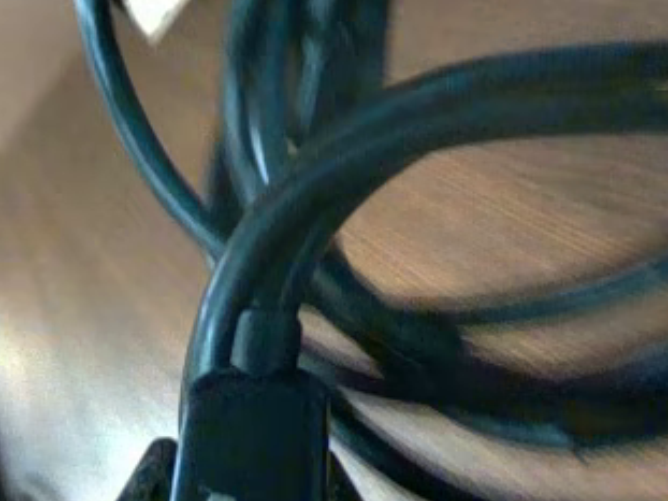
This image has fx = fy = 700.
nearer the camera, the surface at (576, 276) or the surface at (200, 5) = surface at (576, 276)
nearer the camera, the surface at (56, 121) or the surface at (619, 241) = surface at (619, 241)
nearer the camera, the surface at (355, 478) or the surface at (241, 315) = surface at (241, 315)
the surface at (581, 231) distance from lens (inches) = 11.0
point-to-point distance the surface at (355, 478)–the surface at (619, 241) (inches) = 5.3
